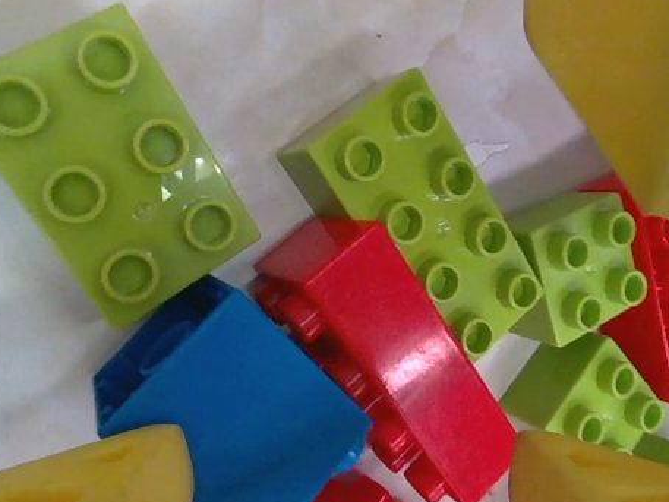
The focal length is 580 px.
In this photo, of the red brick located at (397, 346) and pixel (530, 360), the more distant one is pixel (530, 360).
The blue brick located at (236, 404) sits 10 centimeters from the camera.
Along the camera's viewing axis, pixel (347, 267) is 11 centimeters out.
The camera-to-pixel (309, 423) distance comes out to 10 centimeters.
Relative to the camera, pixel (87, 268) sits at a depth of 10 centimeters.
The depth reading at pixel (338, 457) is 11 centimeters.
